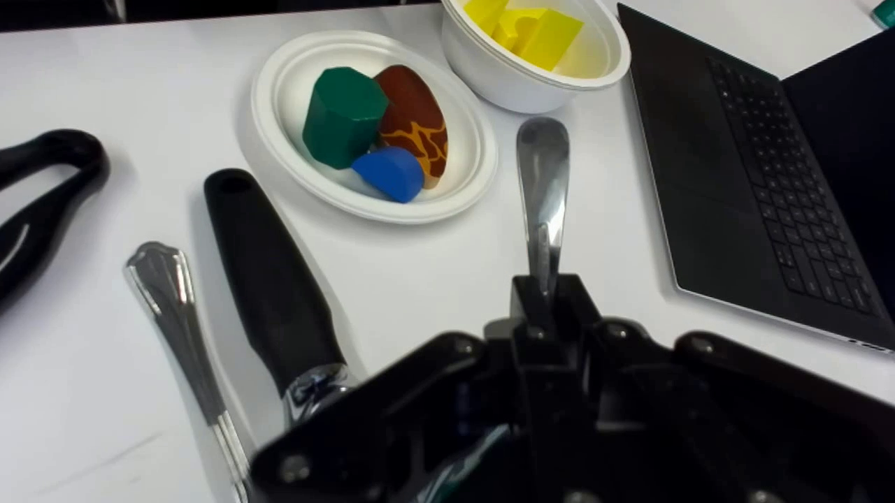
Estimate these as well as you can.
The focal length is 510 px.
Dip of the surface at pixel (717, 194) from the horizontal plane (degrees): 1
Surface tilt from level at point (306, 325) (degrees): 6
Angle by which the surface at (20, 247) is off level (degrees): 18
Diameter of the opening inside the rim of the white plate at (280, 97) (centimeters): 13.8
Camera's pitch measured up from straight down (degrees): 38
